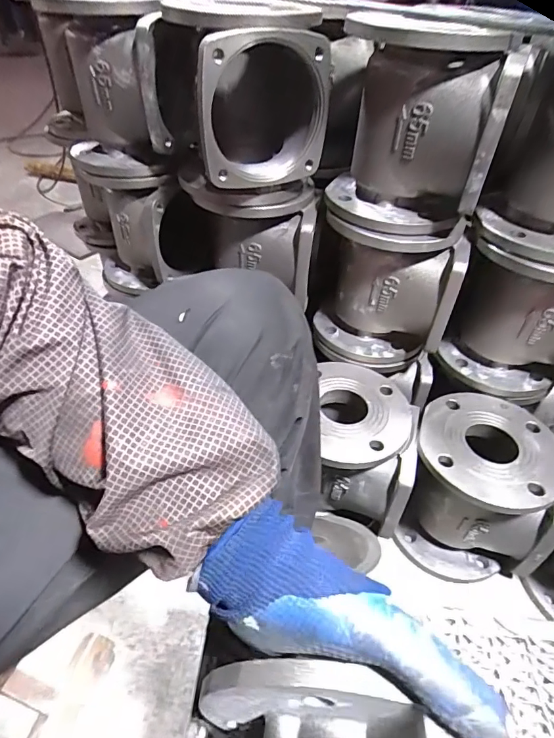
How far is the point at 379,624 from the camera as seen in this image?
0.688ft

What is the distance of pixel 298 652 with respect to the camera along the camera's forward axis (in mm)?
223

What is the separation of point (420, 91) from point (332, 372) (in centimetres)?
35.2

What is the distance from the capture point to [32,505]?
0.891 feet

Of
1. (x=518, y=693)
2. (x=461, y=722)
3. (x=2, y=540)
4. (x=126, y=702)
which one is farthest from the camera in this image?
(x=126, y=702)

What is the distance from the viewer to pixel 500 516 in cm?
55.9

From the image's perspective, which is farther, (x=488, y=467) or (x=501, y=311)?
(x=501, y=311)

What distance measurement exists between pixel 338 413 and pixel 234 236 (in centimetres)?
29.8

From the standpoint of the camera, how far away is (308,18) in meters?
0.476

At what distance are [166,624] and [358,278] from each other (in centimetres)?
52.3

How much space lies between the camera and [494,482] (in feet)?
1.728

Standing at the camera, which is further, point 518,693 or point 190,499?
point 518,693

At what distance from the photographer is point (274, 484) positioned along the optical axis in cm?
23.0

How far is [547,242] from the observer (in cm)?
51.1

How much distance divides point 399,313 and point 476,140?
225 millimetres

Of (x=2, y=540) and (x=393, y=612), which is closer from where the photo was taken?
(x=393, y=612)

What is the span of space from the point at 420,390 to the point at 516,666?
1.229ft

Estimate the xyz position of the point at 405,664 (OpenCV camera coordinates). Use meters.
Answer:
(0.058, 0.132, 0.202)

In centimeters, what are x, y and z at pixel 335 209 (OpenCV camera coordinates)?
(7.2, -19.5, 55.6)

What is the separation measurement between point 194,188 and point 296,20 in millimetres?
216

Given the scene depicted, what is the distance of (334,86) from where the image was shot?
62.6 cm

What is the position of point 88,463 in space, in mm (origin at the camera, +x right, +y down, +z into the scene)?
(-98, 49, 234)

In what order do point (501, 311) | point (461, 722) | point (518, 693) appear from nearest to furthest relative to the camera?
point (461, 722), point (518, 693), point (501, 311)
